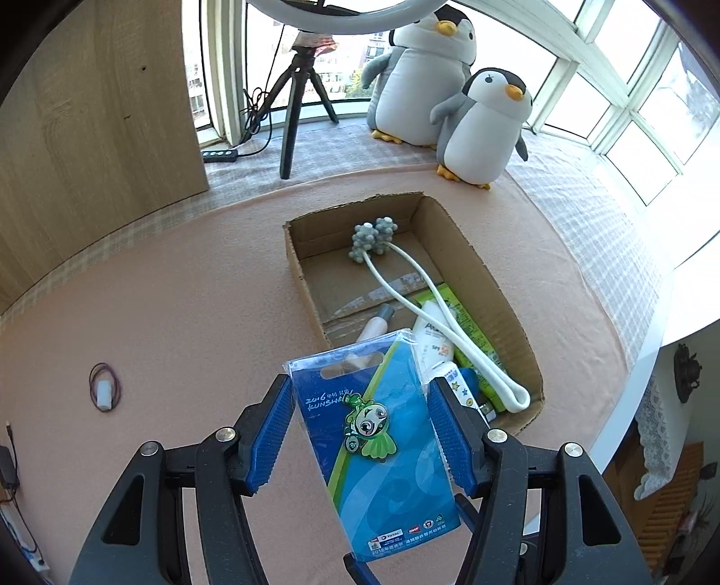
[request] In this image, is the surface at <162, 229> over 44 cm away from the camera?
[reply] No.
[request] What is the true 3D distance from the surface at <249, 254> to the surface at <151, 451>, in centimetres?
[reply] 27.3 cm.
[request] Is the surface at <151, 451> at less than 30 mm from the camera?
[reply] No.
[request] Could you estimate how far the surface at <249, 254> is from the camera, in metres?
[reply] 0.303 m.
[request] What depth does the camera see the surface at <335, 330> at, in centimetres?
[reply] 27.2 cm.
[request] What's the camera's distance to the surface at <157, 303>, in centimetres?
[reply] 25.9 cm.
